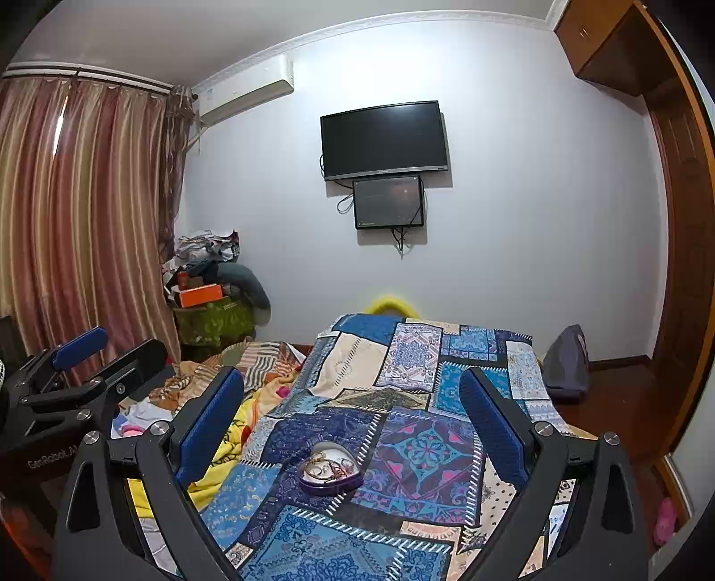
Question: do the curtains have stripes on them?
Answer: yes, vertical stripes

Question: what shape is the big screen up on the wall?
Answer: it's a wide rectangle.

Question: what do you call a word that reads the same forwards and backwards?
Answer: a palindrome

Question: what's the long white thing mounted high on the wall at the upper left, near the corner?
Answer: an air conditioner

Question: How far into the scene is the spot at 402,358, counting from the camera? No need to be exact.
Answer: Around 848 mm.

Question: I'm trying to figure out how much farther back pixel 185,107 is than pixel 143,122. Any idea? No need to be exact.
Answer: By about 278 mm.

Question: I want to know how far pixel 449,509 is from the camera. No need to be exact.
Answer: 300 mm or so.

